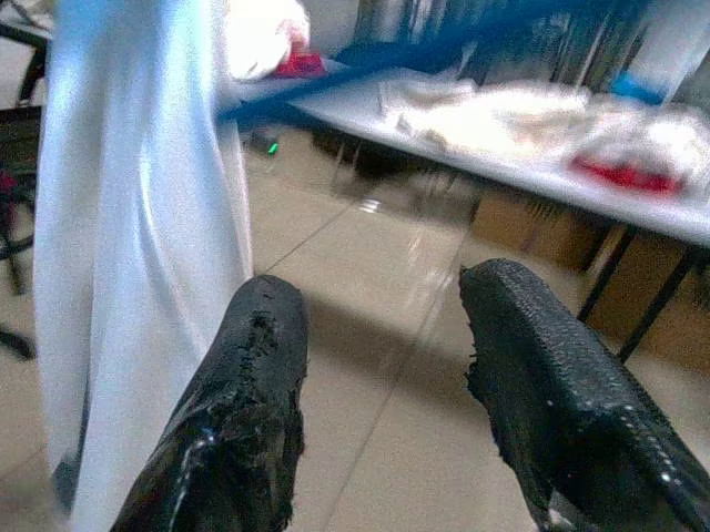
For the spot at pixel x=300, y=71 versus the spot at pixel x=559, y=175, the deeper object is the spot at pixel x=300, y=71.
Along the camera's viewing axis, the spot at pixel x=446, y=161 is 58 cm out.
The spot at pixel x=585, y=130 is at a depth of 63 cm.
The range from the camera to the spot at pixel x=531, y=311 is 7 cm.
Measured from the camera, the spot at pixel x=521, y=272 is 9 cm away.
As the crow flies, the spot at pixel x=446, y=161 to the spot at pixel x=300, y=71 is 47 cm.
